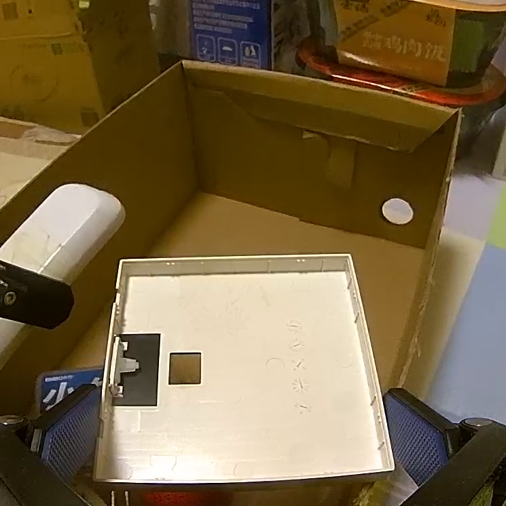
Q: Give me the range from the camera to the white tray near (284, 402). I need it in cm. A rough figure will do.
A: Roughly 14 cm.
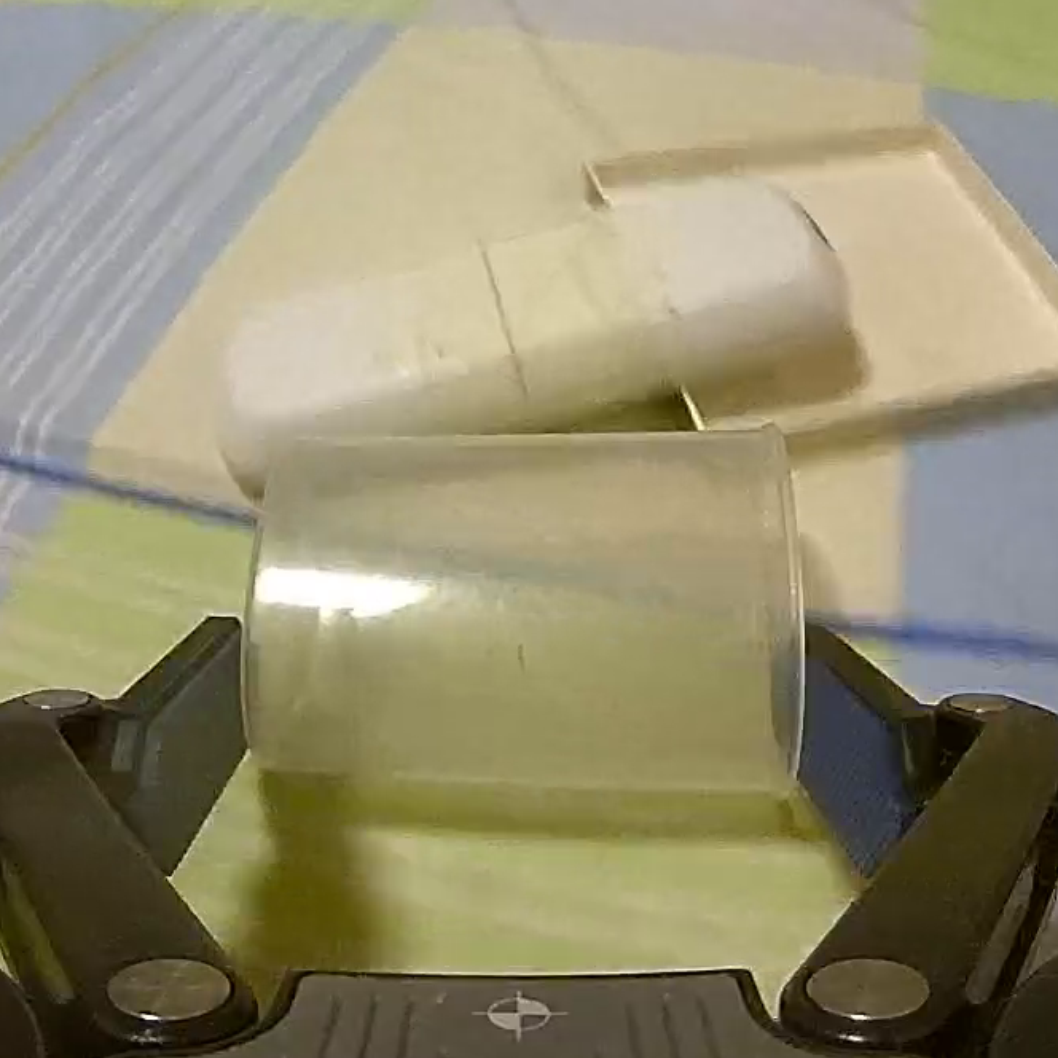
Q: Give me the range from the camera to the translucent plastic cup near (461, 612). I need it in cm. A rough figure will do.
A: Roughly 13 cm.
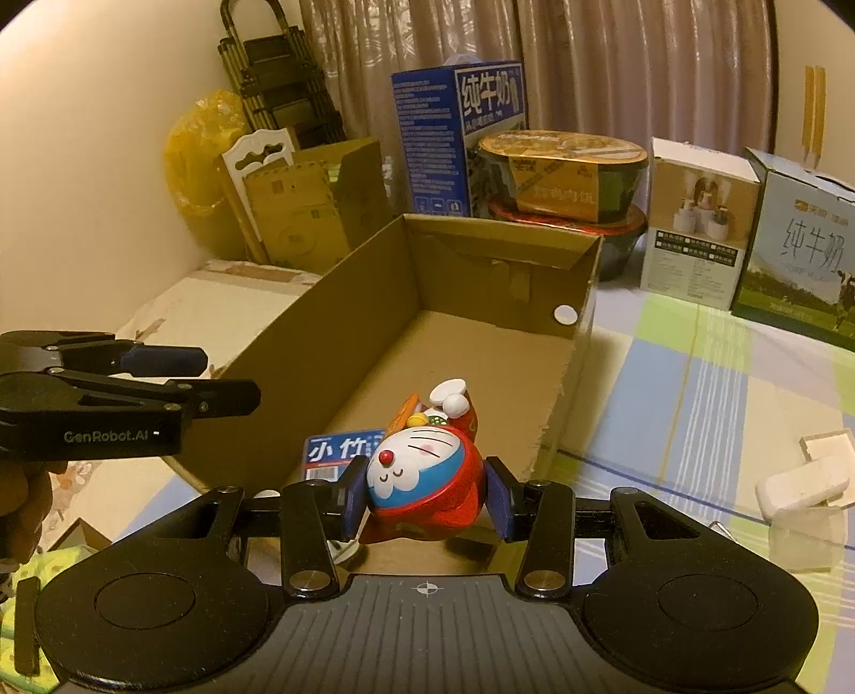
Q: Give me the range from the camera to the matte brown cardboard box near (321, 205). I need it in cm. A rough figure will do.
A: Roughly 106 cm.
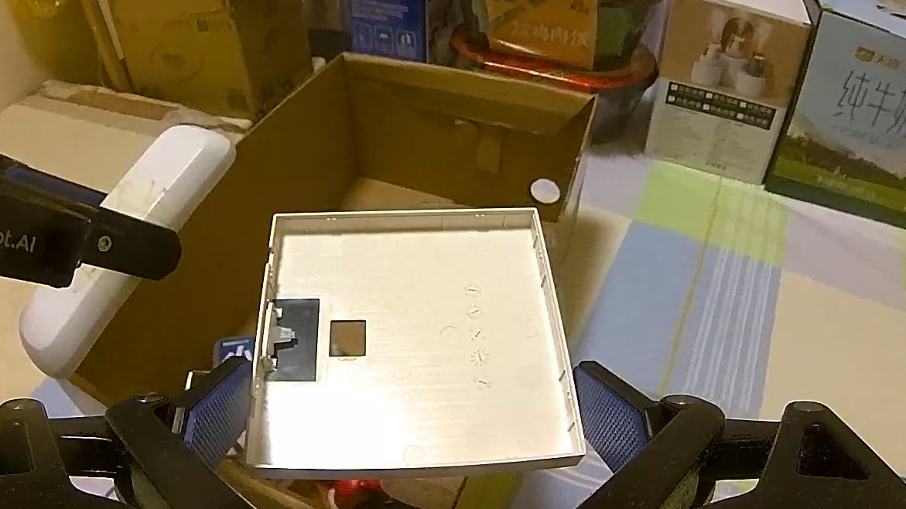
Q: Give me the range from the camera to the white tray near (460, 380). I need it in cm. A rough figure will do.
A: Roughly 14 cm.
